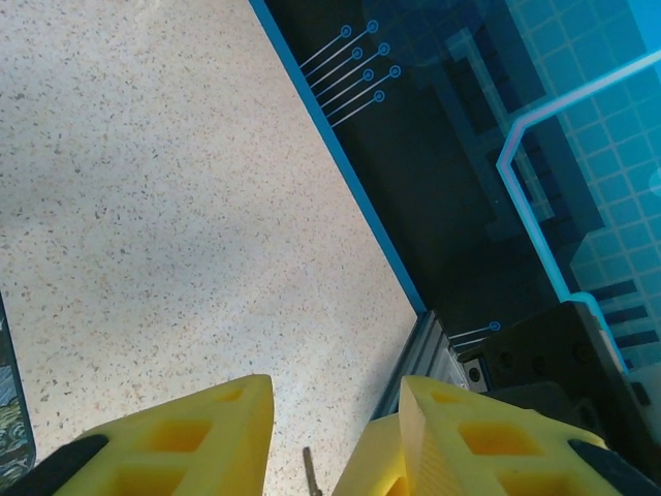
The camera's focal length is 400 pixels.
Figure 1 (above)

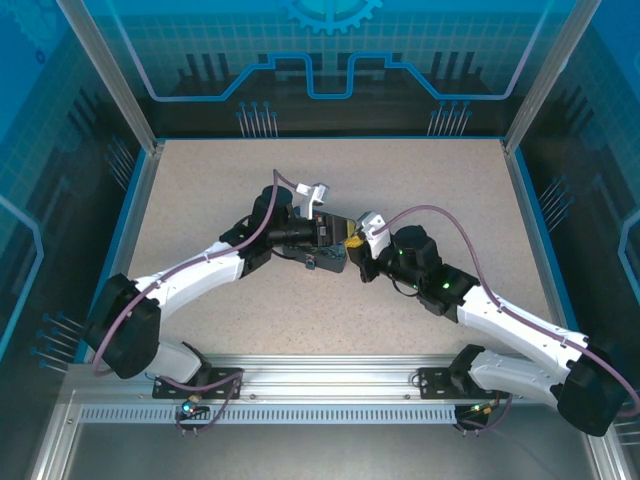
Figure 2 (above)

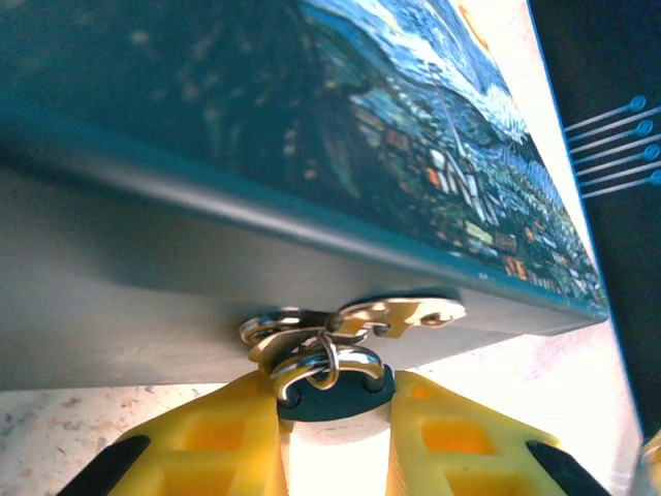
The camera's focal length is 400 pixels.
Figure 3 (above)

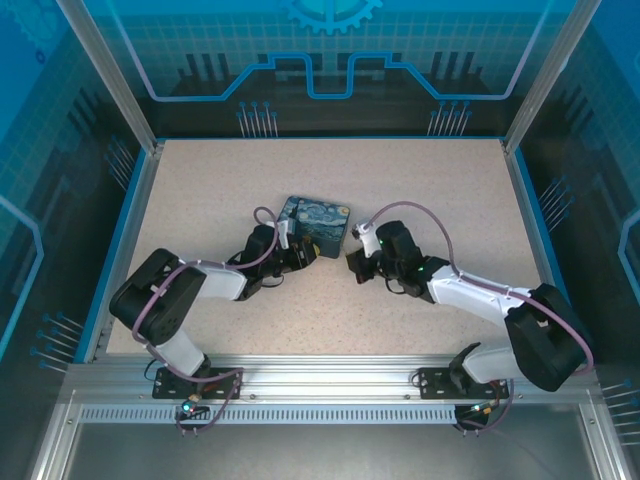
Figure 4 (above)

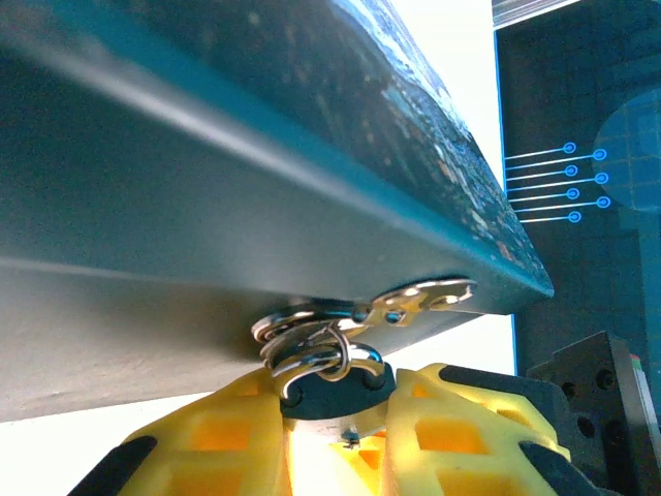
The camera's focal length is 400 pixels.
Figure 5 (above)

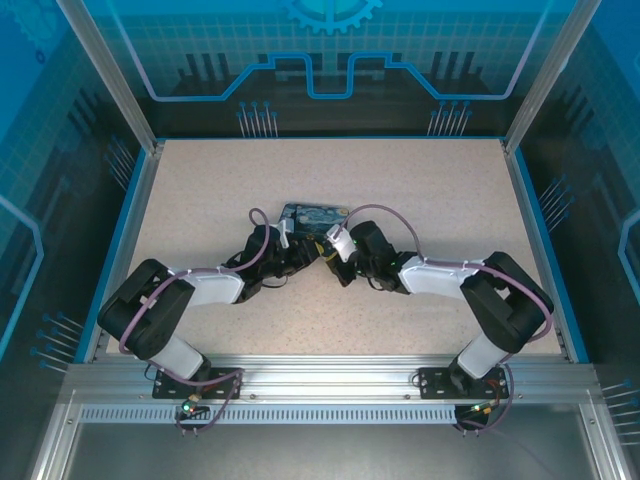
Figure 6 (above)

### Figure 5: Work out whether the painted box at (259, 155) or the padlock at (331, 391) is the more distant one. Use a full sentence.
Of the painted box at (259, 155) and the padlock at (331, 391), the one with the larger depth is the padlock.

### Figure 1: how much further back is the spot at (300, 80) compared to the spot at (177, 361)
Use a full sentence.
How much farther the spot at (300, 80) is than the spot at (177, 361) from the camera: 347 millimetres.

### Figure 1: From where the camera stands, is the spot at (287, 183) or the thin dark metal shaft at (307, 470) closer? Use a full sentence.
Looking at the spot at (287, 183) and the thin dark metal shaft at (307, 470), what sits nearer the lens is the thin dark metal shaft at (307, 470).

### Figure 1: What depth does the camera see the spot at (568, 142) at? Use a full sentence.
The depth at the spot at (568, 142) is 549 millimetres.

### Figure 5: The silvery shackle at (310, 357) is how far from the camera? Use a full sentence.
The estimated depth of the silvery shackle at (310, 357) from the camera is 74 millimetres.

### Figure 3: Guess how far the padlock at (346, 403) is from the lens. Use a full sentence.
The padlock at (346, 403) sits 76 millimetres from the camera.

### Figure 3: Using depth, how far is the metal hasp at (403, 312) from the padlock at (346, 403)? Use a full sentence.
Measured point to point, the metal hasp at (403, 312) and the padlock at (346, 403) are 21 millimetres apart.

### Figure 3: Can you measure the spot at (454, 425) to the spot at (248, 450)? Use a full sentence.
The segment joining the spot at (454, 425) and the spot at (248, 450) has a length of 34 millimetres.

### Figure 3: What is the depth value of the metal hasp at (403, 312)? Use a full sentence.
The metal hasp at (403, 312) lies at roughly 80 millimetres from the camera.

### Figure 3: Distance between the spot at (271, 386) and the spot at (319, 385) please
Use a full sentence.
The spot at (271, 386) and the spot at (319, 385) are 12 millimetres apart.

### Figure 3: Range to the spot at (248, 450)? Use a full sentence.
As far as I can tell, the spot at (248, 450) is 60 millimetres from the camera.

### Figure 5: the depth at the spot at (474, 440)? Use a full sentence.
The spot at (474, 440) appears at a camera distance of 62 millimetres.

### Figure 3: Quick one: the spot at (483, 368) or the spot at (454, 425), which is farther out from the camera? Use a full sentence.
Depth comparison of the spot at (454, 425) and the spot at (483, 368): the farther is the spot at (483, 368).

